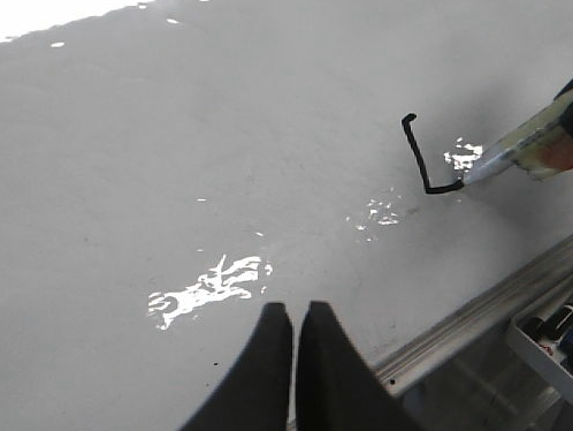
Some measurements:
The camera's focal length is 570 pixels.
[request] From where this photo was taken, how far away is the point at (432, 190)? Roughly is fine.
[reply] 31 centimetres
[request] From the camera's point of view, is the point at (249, 22) more than 20 centimetres away? Reply YES or NO.
[reply] YES
[request] Which of the point at (203, 415) or the point at (91, 191) is the shorter distance from the camera?
[reply] the point at (203, 415)
[request] How far is the point at (350, 288) from where the picture was taken? Roughly is fine.
[reply] 29 centimetres
[request] What's the z-distance of the point at (351, 77) from the camera? Roughly is fine.
[reply] 29 centimetres
[request] what is distance of the point at (410, 380) to the camera
Roughly is fine.
[reply] 29 centimetres
